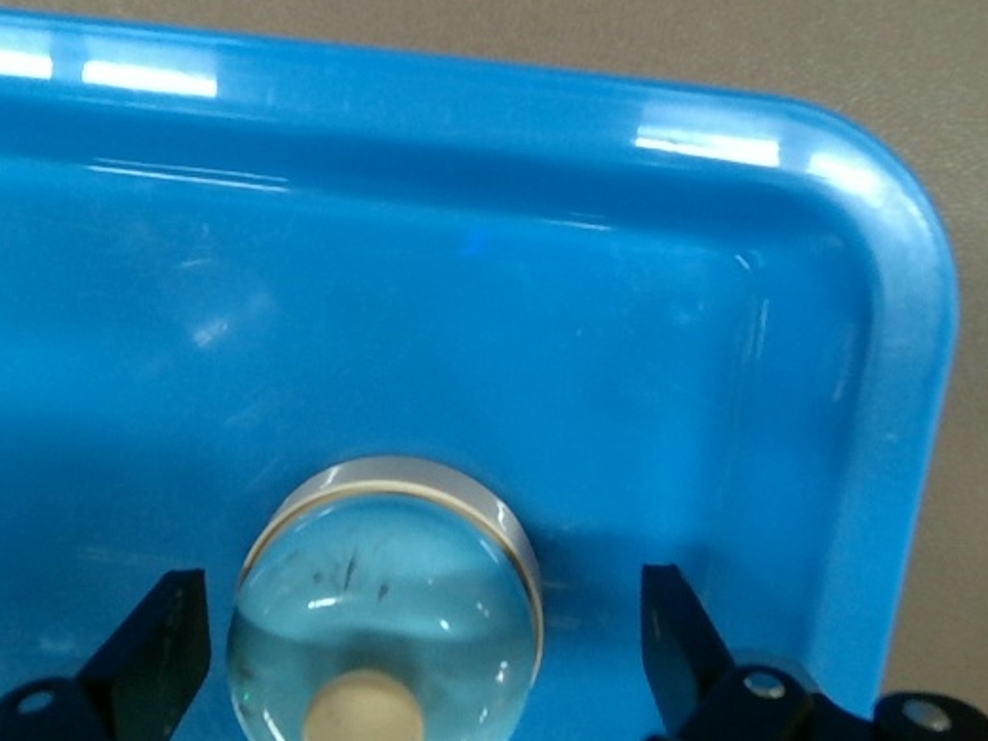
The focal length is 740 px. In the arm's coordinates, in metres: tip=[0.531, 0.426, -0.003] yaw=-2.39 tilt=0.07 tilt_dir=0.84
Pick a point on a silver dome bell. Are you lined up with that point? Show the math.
Silver dome bell: at (387, 616)
Where the gripper would land: (424, 579)
Offset right in the image ≈ -0.002 m
Offset up in the image ≈ 0.013 m (measured parallel to the ground, though from here the point appears below the landing spot)
Image right, in the arm's axes = (cos(yaw), sin(yaw)) = (cos(-2.39), sin(-2.39)) = (-0.731, -0.683)
Image up, in the arm's axes = (-sin(yaw), cos(yaw)) = (0.683, -0.731)
Move = offset right × image right + offset up × image up = -0.002 × (-0.731, -0.683) + 0.013 × (0.683, -0.731) = (0.010, -0.008) m
Goal = tip + move = (0.531, 0.426) + (0.010, -0.008) = (0.541, 0.418) m
Distance to move = √(0.010² + (-0.008)²) = 0.013 m
Lined up (within 0.02 m)? 0.013 < 0.02, so yes
